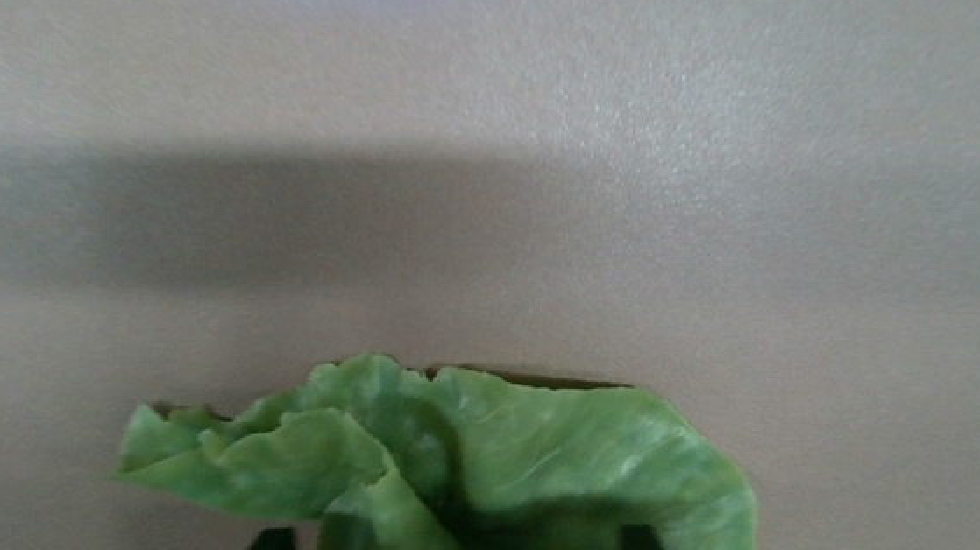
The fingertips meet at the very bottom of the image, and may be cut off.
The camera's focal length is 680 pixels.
In the wrist image, what vertical offset does the lettuce have from the end effector's pointing axis? A rough figure will do. Reply in plain English.
Answer:
The TCP, moving up or down in the tool frame to center on the lettuce, needs to go 2 cm up.
